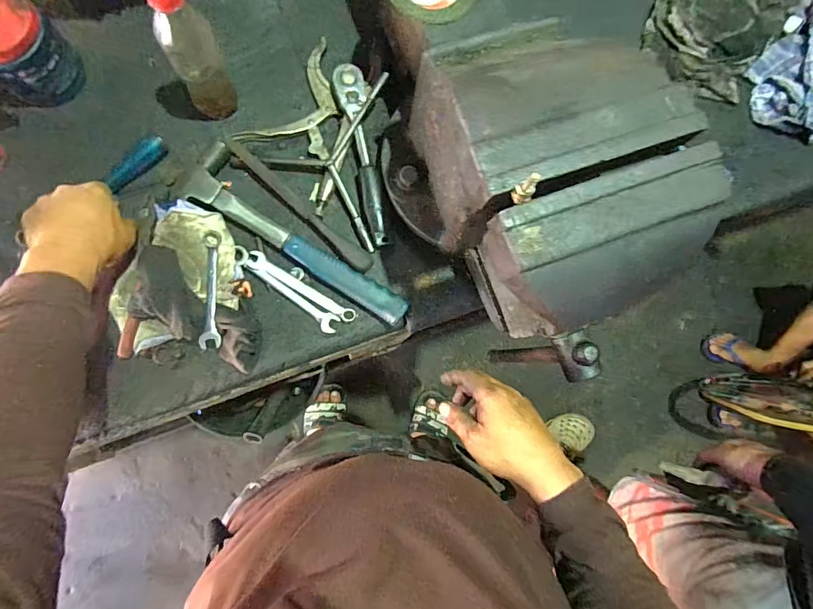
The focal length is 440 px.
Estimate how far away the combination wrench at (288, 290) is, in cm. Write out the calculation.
Opposite edges: (235, 249), (335, 329)
Physical size across the view ≈ 16.9 cm
Size in pixels = sqrt((335 - 235)^2 + (329 - 249)^2) = 128 px
Distance from the camera = focal length * physical size / size in pixels = 440 * 16.9 / 128 = 58.1 cm
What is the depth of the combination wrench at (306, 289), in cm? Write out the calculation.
Opposite edges: (249, 257), (354, 319)
Physical size across the view ≈ 16.2 cm
Size in pixels = sqrt((354 - 249)^2 + (319 - 257)^2) = 122 px
Distance from the camera = focal length * physical size / size in pixels = 440 * 16.2 / 122 = 58.4 cm
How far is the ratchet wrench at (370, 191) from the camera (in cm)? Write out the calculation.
Opposite edges: (343, 63), (387, 242)
Physical size across the view ≈ 24.9 cm
Size in pixels = sqrt((387 - 343)^2 + (242 - 63)^2) = 184 px
Distance from the camera = focal length * physical size / size in pixels = 440 * 24.9 / 184 = 59.5 cm
